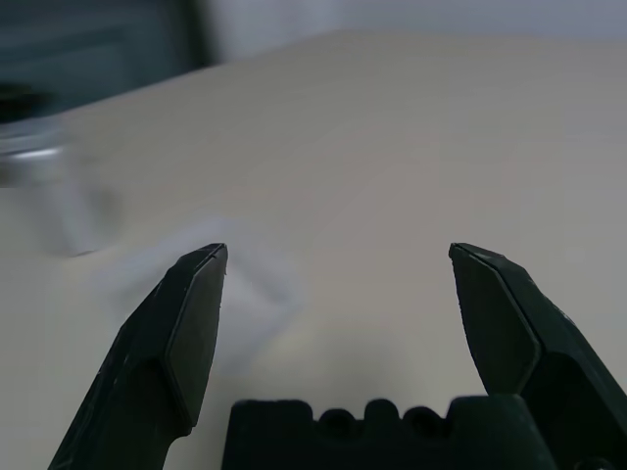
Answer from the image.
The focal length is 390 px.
Q1. The spot at (80, 437) and the spot at (51, 445): distance? Measure in metres. Reply in plain English.
A1. Measured point to point, the spot at (80, 437) and the spot at (51, 445) are 0.214 m apart.

Q2. distance the spot at (615, 440) and the spot at (157, 315)
Measure in metres. Reply in plain English.
A2. The real-world distance between the spot at (615, 440) and the spot at (157, 315) is approximately 0.089 m.

Q3. What's the difference between how far the spot at (51, 445) is and how far the spot at (520, 333) is from the camera? Measure in metres. Reply in plain English.
A3. The camera's distance to the spot at (51, 445) is greater than its distance to the spot at (520, 333) by 0.138 m.

Q4. Give me the range from the camera to the spot at (507, 390). Measure in metres. Reply in plain English.
A4. The spot at (507, 390) lies at roughly 0.086 m from the camera.

Q5. Are the camera and the spot at (157, 315) more than 0.06 m apart? (yes/no)
A5. yes

Q6. Distance of the spot at (615, 440) from the lens? Measure in metres. Reply in plain English.
A6. The image puts the spot at (615, 440) at a depth of 0.063 m.

Q7. I want the depth gap: how far behind the spot at (80, 437) is the spot at (507, 290)? Measure in metres. Reply in plain English.
A7. The spot at (507, 290) is farther from the camera than the spot at (80, 437) by 0.031 m.

